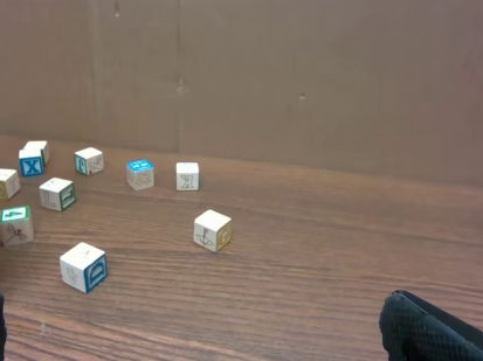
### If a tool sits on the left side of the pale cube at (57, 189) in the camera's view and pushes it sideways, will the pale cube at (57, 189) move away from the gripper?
no

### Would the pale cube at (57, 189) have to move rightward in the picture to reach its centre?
yes

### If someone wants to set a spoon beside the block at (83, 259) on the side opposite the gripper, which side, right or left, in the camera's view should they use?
left

